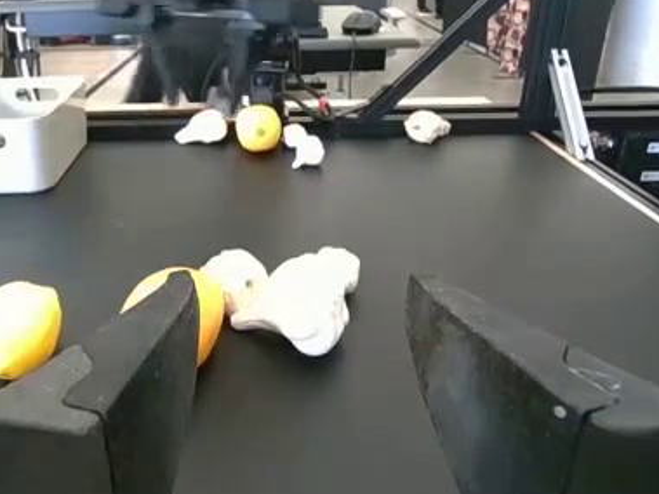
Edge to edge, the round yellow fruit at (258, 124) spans 55 millimeters.
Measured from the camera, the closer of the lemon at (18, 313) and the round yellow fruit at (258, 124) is the lemon.
